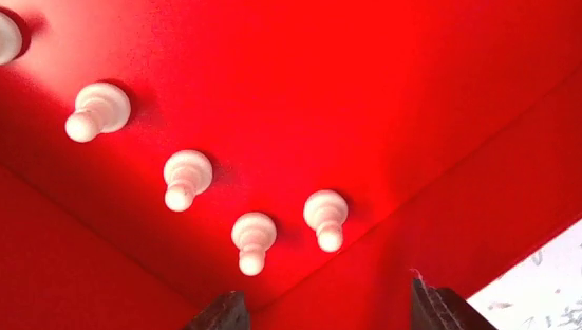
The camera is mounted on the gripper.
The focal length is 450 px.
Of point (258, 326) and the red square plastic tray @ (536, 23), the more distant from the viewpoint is point (258, 326).
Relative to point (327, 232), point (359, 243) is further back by 2.3 cm.
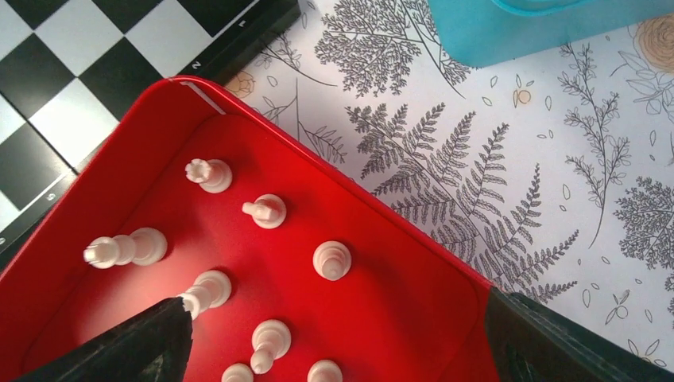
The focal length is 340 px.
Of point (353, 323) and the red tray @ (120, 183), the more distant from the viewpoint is point (353, 323).
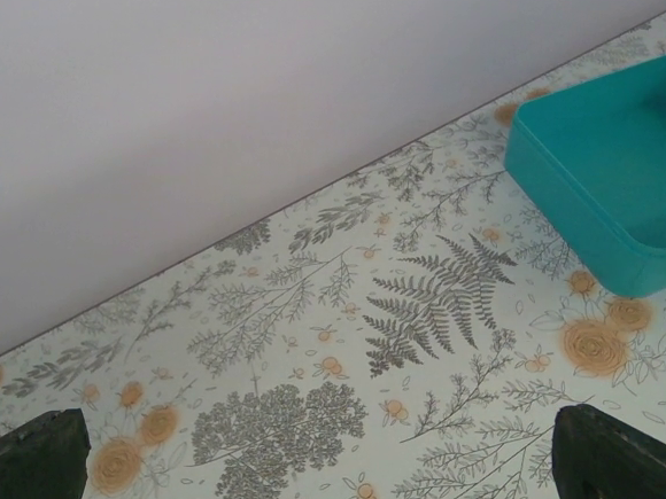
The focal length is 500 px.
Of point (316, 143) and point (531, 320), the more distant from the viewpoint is point (316, 143).
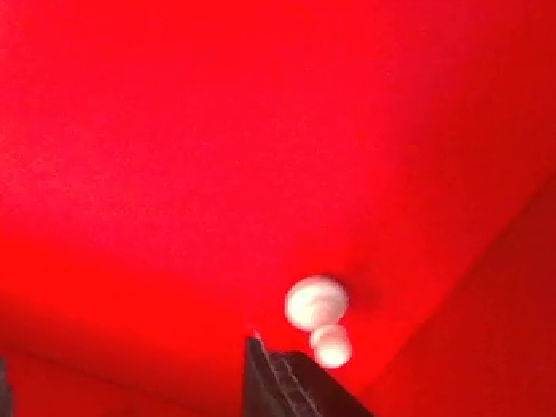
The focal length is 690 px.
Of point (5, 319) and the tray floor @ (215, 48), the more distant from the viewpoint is point (5, 319).
